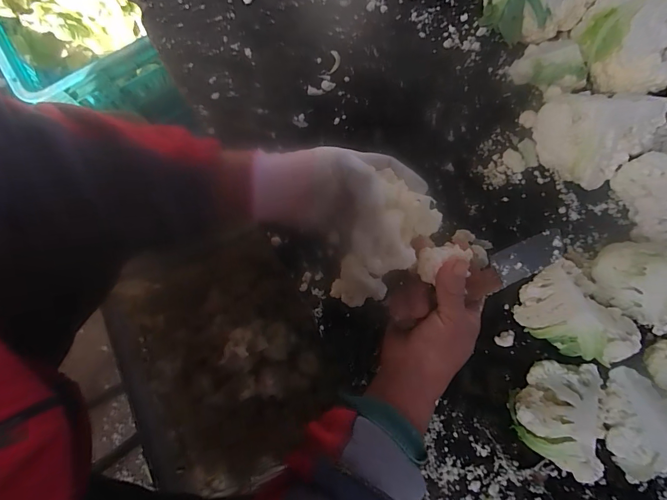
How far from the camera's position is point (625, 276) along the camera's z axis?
1.202ft

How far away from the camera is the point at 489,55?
465mm

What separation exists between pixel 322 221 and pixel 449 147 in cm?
20.0

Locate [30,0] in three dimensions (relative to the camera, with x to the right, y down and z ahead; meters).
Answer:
(-0.533, -0.440, 0.658)

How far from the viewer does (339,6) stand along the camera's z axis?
498mm

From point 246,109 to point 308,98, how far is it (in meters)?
0.08

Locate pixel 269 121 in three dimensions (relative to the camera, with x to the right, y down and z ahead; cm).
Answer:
(-7.9, -15.9, 46.5)

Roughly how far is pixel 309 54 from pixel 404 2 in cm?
14.4

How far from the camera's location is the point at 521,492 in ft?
1.23

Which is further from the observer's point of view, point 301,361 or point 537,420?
point 301,361

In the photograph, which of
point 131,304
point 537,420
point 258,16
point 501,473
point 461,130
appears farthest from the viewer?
point 131,304

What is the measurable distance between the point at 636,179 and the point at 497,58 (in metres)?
0.21

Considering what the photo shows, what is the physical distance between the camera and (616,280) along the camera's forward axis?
14.63 inches

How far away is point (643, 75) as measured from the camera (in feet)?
1.27

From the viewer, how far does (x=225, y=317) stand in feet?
1.69

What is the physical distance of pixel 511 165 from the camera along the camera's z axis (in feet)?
1.42

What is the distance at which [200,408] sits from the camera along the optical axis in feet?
1.75

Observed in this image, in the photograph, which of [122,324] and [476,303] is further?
[122,324]

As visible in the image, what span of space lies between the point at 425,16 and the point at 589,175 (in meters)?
0.28

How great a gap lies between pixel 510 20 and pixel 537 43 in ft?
0.15

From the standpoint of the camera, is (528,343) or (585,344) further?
(528,343)

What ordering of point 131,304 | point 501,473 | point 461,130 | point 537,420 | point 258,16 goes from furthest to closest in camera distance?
point 131,304, point 258,16, point 461,130, point 501,473, point 537,420

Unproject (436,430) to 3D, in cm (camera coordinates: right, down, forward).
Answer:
(10.7, 18.8, 38.9)
